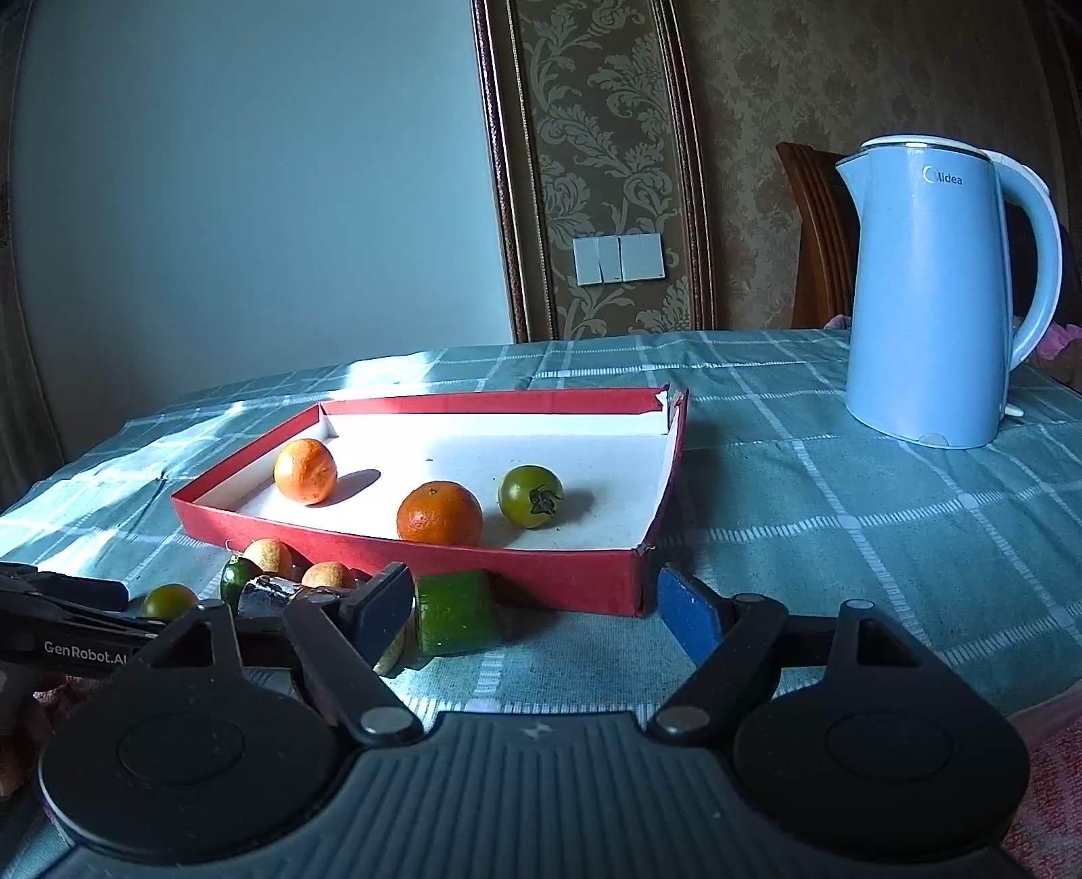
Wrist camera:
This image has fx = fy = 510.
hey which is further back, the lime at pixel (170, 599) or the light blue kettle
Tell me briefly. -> Probably the light blue kettle.
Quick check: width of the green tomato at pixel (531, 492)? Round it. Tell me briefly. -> roughly 3 centimetres
